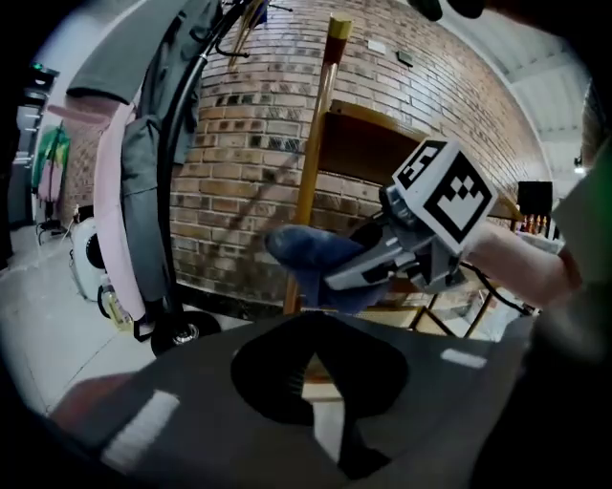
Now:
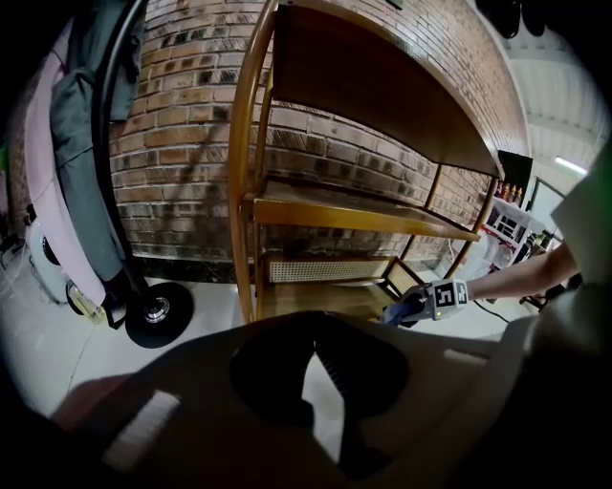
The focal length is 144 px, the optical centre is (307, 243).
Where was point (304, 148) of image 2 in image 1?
[338, 208]
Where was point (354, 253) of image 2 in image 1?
[382, 303]
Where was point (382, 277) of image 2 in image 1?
[410, 327]
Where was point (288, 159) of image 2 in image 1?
[325, 218]
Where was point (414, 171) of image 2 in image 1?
hidden
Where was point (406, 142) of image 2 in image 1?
hidden
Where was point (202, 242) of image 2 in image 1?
[240, 281]
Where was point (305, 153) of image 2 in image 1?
[339, 212]
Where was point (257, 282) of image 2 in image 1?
hidden
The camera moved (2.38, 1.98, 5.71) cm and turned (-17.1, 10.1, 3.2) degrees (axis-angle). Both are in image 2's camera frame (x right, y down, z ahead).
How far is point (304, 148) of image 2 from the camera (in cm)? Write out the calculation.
Same point in image 1: (338, 208)
Lens distortion: too large to triangulate
Depth by eye ≈ 40.0 cm
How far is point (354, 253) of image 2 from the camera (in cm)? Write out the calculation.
Same point in image 1: (382, 303)
Lens distortion: too large to triangulate
Depth by eye ≈ 67.2 cm
